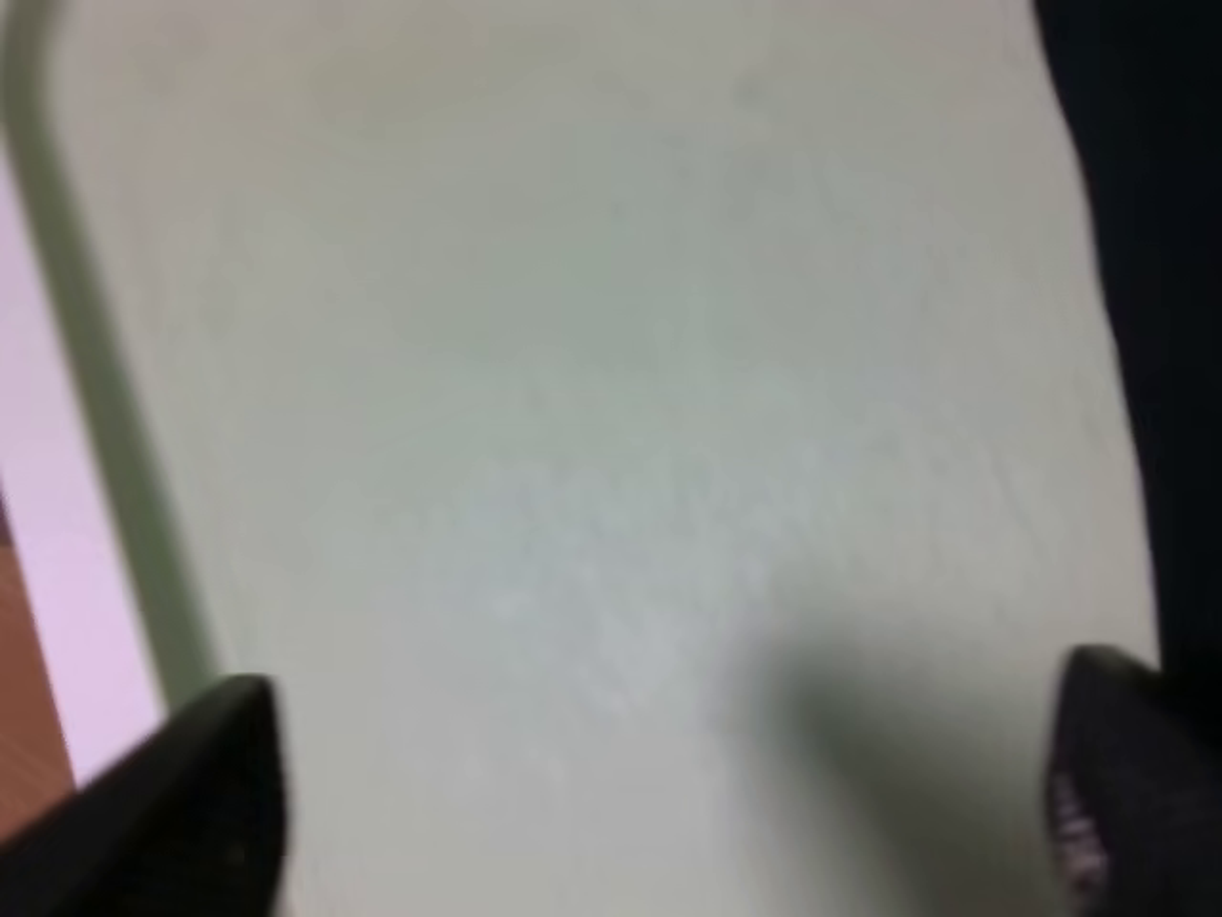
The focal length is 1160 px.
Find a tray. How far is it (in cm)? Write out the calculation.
Pixel: (575, 383)
Edges: (161, 458), (1131, 458)
Size in the image = 1131 - 161 = 970 px
True size ≈ 18.9 cm
Depth = focal length × true size / size in the image = 1160 × 18.9 / 970 = 22.6 cm
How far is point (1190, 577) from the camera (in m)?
0.174
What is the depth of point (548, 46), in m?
0.221
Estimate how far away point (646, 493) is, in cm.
20.8
